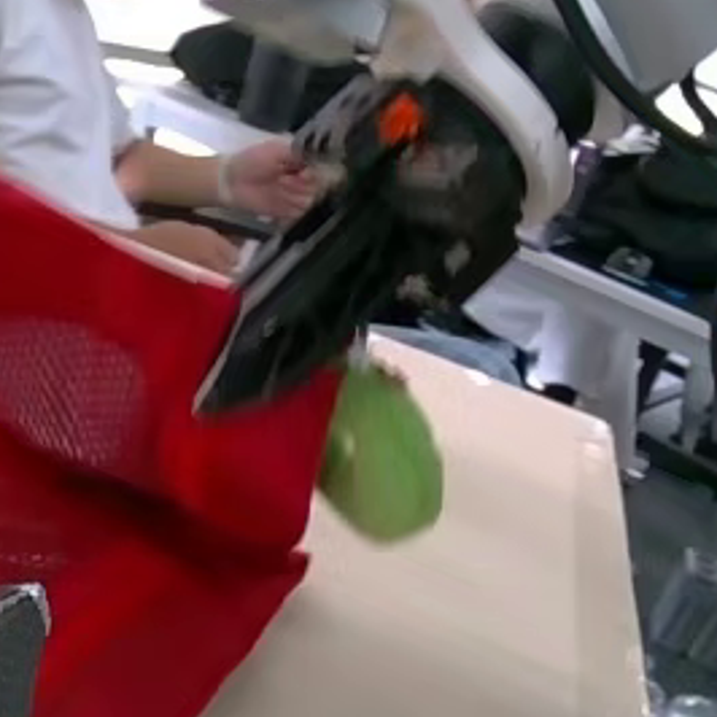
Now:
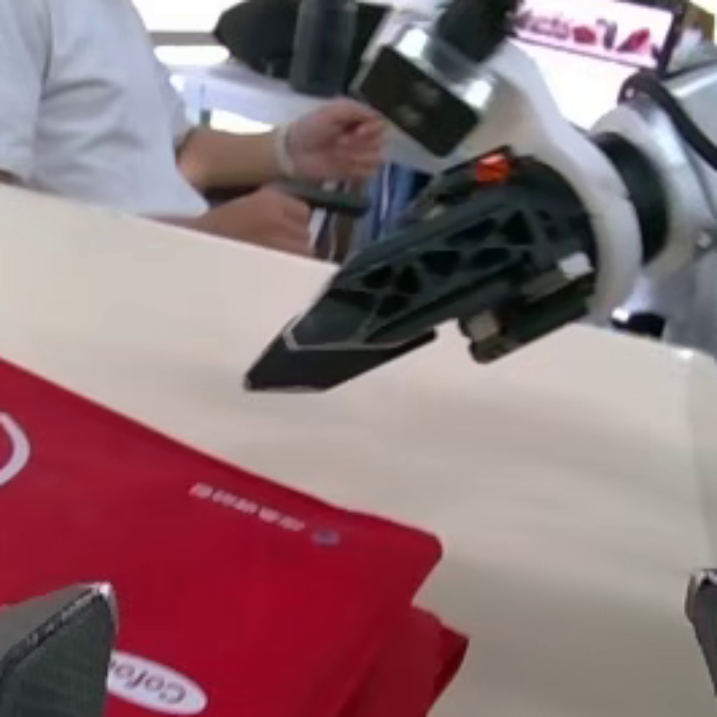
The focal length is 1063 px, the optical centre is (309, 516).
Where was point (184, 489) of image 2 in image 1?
moved
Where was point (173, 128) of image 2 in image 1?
[114, 138]
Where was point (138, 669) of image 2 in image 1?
out of view
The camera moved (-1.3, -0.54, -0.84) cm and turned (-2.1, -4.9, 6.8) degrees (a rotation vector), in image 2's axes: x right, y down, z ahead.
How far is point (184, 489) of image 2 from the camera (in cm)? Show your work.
Same point in image 1: it moved, so can't triangulate
Depth: about 28.2 cm
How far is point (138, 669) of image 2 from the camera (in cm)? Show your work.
Same point in image 1: out of view, so can't triangulate
Depth: about 21.7 cm
